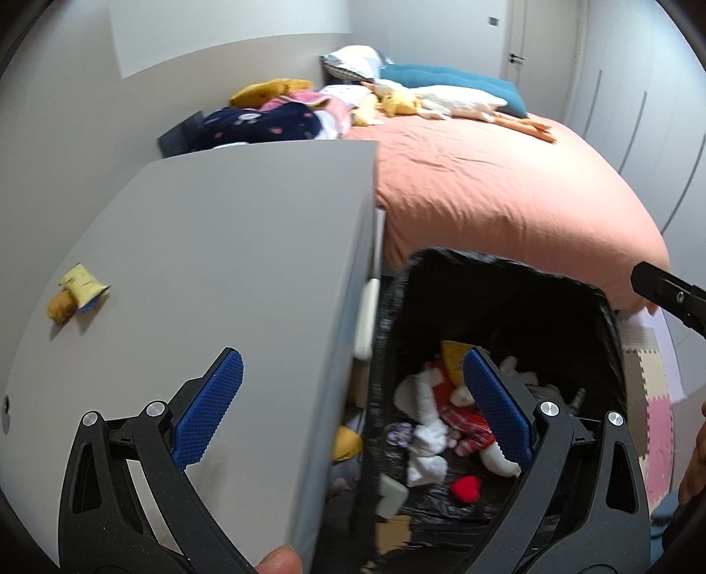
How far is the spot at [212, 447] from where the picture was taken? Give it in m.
0.13 m
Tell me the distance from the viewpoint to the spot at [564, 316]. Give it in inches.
12 in
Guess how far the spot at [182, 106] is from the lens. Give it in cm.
47 cm
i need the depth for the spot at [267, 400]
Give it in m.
0.15 m
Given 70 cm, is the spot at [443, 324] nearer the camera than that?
yes
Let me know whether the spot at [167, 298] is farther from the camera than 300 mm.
no
